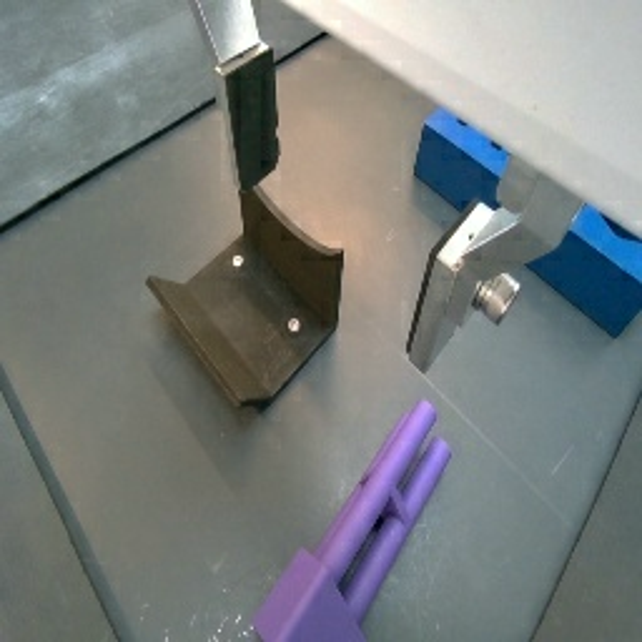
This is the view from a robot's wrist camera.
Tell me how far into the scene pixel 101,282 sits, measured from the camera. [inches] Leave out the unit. 14.2
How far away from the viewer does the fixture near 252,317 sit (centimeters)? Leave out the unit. 33.9
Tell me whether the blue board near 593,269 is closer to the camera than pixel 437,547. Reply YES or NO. NO
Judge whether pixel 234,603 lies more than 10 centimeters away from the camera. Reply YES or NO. YES
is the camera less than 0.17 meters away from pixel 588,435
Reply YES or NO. NO
